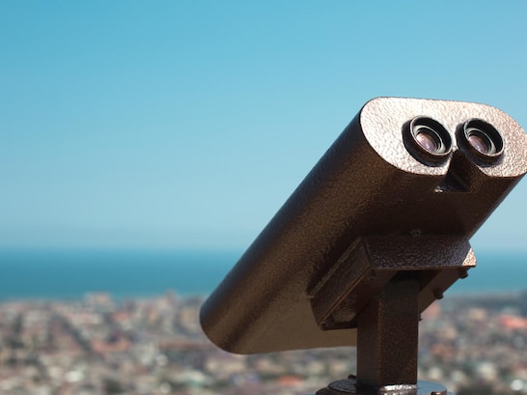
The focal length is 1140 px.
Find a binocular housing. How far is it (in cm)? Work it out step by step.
Position in the image: (372, 222)
Opposite edges: (218, 344), (511, 118)
Span in pixels = √((511 − 218)² + (344 − 118)²) = 370 px
Real span ≈ 42.8 cm
Depth = focal length × real span / span in pixels = 1140 × 42.8 / 370 = 131.9 cm
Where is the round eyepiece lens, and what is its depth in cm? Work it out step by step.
Position in the image: (428, 140)
Opposite edges: (409, 122), (446, 158)
Span in pixels = √((446 − 409)² + (158 − 122)²) = 52 px
Real span ≈ 5.7 cm
Depth = focal length × real span / span in pixels = 1140 × 5.7 / 52 = 125.0 cm
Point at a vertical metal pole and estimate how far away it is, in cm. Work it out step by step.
Position in the image: (389, 336)
Opposite edges: (380, 386), (400, 278)
Span in pixels = √((400 − 380)² + (386 − 278)²) = 110 px
Real span ≈ 13.2 cm
Depth = focal length × real span / span in pixels = 1140 × 13.2 / 110 = 136.8 cm
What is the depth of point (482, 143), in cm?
130.0
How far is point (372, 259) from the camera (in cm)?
129.8
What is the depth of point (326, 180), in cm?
127.5
